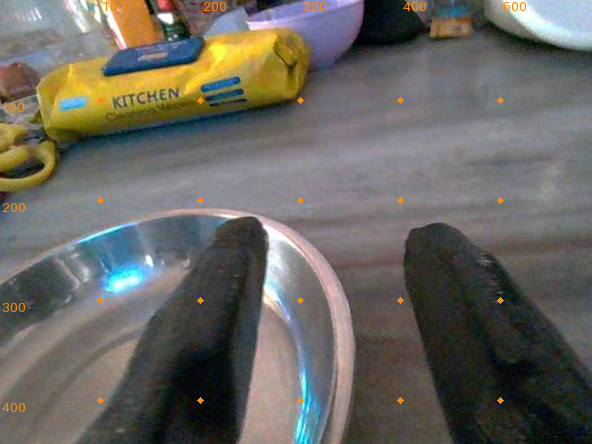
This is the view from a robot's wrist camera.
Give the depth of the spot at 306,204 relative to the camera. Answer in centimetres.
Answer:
22.0 cm
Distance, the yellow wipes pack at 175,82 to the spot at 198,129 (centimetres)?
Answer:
4.3 cm
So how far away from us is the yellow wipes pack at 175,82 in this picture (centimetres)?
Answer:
32.4 cm
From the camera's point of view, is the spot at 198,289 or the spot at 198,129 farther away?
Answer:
the spot at 198,129
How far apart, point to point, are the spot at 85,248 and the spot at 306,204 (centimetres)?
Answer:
11.3 cm
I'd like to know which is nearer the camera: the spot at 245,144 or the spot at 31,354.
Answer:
the spot at 31,354
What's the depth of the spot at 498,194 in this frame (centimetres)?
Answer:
19.3 cm
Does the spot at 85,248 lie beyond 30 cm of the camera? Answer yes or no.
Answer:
no
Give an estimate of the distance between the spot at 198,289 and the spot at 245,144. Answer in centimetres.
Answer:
24.4 cm
